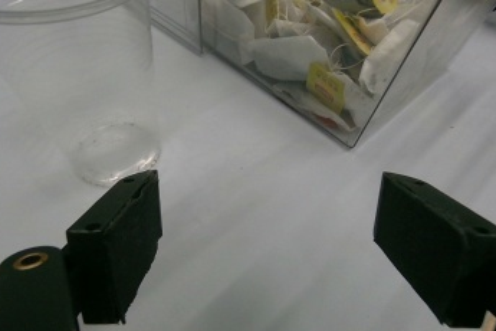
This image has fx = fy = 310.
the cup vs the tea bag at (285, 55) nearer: cup
